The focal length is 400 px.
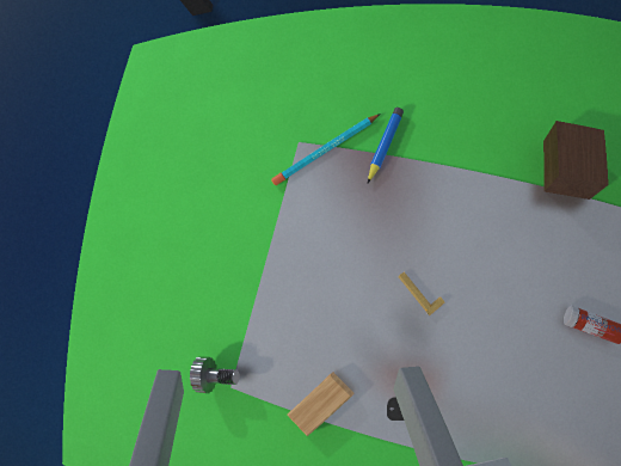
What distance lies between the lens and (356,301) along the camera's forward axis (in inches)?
14.69

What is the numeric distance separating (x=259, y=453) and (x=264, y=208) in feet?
0.86

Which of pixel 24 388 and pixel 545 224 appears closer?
pixel 545 224

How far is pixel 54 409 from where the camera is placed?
4.561ft

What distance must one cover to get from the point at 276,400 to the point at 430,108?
1.124ft

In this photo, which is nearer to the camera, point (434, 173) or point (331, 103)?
point (434, 173)

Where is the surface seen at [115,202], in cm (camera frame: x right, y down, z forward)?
(-25.8, -4.1, 47.7)

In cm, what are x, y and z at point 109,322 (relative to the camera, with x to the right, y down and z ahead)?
(-25.0, 11.3, 44.1)

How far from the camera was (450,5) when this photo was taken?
16.43 inches

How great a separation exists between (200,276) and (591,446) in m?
0.46

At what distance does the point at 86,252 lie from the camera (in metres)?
0.47

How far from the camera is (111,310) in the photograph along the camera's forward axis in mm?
444

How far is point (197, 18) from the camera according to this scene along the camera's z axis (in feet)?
5.38

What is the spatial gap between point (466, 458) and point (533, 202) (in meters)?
0.25

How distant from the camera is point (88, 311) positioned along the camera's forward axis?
45.3cm

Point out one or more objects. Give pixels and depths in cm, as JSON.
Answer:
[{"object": "bolt", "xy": [210, 375], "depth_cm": 36.4}, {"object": "pencil", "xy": [324, 149], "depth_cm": 40.9}, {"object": "hex key", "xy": [420, 296], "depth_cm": 35.3}, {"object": "pen", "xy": [385, 141], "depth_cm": 38.9}, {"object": "marker", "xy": [597, 325], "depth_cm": 29.2}, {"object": "block", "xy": [320, 404], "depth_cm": 34.4}]

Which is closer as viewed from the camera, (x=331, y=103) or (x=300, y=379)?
(x=300, y=379)

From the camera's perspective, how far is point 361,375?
0.36m
